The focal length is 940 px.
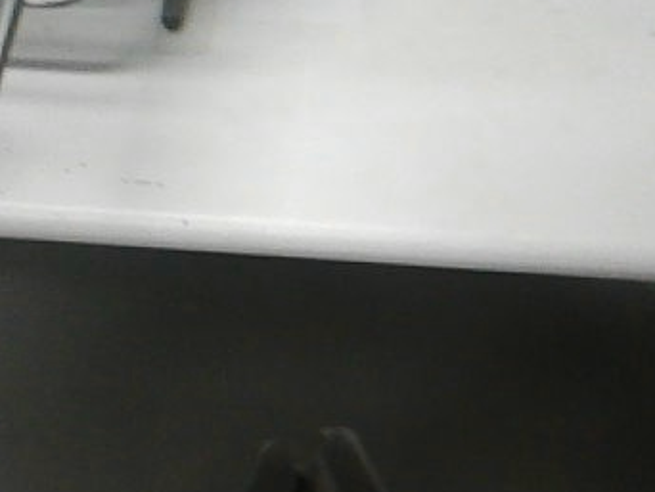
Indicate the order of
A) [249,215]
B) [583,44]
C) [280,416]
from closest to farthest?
[249,215] → [583,44] → [280,416]

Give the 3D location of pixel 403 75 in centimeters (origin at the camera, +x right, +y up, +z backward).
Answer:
(3.7, 8.4, -46.7)

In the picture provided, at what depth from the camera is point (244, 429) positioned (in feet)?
3.83

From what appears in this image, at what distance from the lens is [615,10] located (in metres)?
0.48

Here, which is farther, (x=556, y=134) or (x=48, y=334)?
(x=48, y=334)

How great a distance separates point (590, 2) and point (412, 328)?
0.76 metres

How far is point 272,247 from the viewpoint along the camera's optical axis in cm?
43.3

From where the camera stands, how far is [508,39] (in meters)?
0.47

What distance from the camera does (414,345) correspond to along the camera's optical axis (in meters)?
1.20

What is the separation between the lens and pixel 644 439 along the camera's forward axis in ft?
3.71

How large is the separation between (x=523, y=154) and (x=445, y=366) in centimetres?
77.2

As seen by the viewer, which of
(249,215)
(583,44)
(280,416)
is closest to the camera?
(249,215)

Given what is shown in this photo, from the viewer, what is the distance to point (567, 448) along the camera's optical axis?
3.717ft

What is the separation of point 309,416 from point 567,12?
777 mm

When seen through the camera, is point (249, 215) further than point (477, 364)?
No

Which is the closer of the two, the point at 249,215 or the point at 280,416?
the point at 249,215

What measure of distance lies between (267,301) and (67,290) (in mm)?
272

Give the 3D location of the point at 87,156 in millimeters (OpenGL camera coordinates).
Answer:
(-116, 43, -452)

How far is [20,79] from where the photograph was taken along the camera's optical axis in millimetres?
475

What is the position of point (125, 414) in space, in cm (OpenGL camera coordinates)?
(-25.6, -21.3, -118.5)

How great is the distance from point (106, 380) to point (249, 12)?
2.663 feet

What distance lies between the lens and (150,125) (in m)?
0.46

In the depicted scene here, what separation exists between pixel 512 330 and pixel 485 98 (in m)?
0.78
